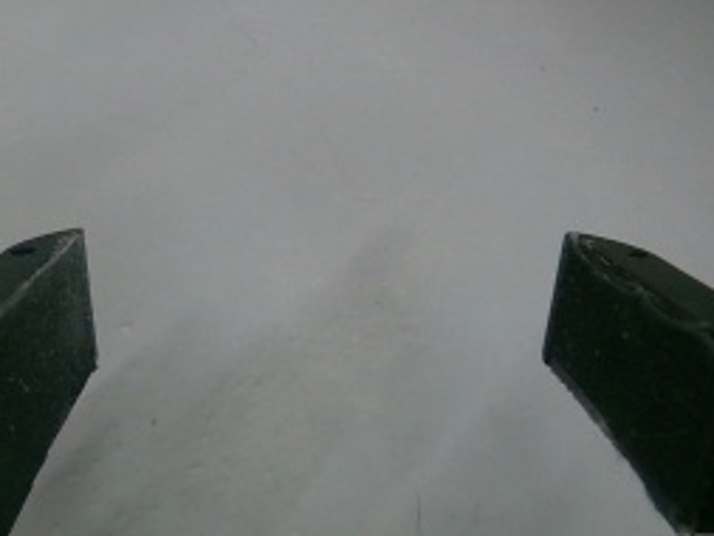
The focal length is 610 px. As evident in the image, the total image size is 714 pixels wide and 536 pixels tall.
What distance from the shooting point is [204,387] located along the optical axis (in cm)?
12.2

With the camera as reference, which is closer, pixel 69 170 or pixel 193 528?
pixel 193 528

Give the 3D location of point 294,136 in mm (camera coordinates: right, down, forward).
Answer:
(-17, -34, 160)

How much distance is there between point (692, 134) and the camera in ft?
0.661

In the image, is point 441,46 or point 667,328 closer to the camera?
point 667,328

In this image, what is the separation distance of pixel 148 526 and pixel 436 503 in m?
0.056

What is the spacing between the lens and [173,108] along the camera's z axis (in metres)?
0.154

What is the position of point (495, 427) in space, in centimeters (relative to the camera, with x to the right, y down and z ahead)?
(2.9, 3.5, 13.6)

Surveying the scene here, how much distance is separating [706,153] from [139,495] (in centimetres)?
18.7

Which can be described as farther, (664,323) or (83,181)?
(83,181)

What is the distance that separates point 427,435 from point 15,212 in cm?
10.2

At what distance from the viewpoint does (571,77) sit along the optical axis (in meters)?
0.200

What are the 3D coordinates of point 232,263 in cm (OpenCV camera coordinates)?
(-2.8, -0.1, 13.7)

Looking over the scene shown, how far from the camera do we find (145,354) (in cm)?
12.2

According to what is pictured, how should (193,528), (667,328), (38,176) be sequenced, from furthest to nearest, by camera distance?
1. (38,176)
2. (193,528)
3. (667,328)

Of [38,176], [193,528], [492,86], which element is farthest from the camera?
[492,86]

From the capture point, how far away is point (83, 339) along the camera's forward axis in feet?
0.316

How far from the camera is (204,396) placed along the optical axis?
0.121 meters

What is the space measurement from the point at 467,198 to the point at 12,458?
12.5 cm

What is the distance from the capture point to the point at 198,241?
0.138 m

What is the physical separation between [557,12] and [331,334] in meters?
0.146

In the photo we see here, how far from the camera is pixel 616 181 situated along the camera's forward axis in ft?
0.600

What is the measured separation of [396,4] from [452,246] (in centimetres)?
8.8
